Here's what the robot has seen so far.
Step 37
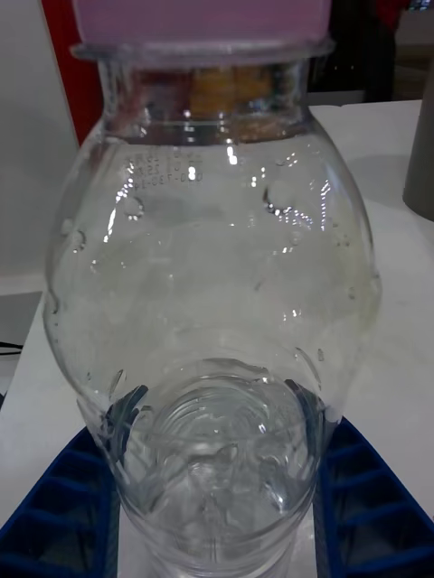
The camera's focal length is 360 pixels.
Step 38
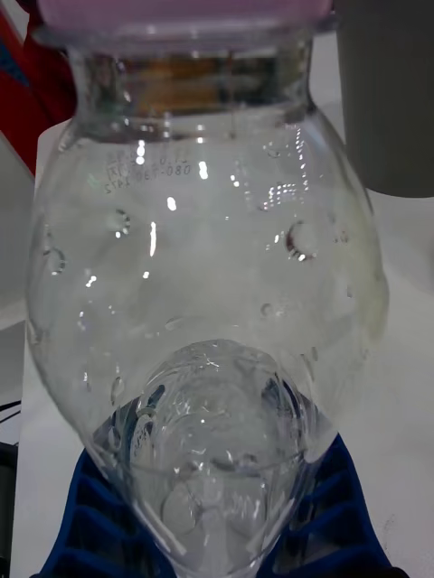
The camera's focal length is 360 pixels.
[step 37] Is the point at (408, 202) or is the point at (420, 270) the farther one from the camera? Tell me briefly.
The point at (408, 202), by depth.
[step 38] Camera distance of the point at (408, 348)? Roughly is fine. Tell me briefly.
Looks like 28 centimeters.
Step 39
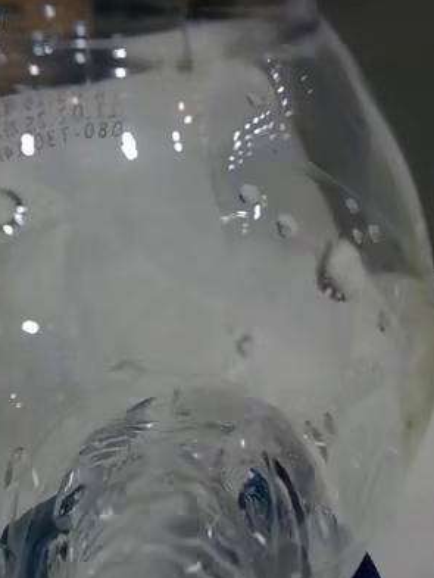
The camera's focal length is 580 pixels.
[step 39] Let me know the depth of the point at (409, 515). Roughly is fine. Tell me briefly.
The depth is 33 centimeters.
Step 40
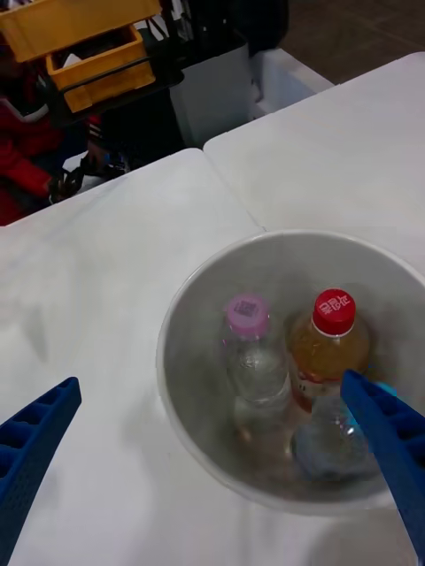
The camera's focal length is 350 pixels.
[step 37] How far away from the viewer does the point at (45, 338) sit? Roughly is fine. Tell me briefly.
The camera is 27 centimeters from the point at (45, 338).
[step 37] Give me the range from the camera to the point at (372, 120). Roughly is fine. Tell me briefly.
Its depth is about 79 centimeters.
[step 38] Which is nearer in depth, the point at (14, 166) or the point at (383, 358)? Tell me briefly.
Should be the point at (383, 358).
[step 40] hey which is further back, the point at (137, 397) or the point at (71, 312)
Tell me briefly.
The point at (71, 312) is the farther one.
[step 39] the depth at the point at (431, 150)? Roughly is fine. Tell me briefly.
It's roughly 31 centimeters from the lens.
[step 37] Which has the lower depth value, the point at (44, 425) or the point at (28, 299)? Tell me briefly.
Should be the point at (44, 425).
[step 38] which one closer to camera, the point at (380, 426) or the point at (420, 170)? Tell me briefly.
Should be the point at (380, 426).
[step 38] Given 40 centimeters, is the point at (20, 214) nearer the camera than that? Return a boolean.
false
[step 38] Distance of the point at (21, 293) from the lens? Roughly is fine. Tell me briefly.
It's roughly 118 centimeters from the lens.
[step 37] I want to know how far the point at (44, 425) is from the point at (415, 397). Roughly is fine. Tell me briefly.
Just about 24 centimeters.
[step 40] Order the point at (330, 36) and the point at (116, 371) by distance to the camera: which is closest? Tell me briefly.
It's the point at (116, 371).
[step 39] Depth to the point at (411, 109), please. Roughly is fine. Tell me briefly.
It's 29 centimeters away.
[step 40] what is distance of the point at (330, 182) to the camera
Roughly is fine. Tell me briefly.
About 63 centimeters from the camera.
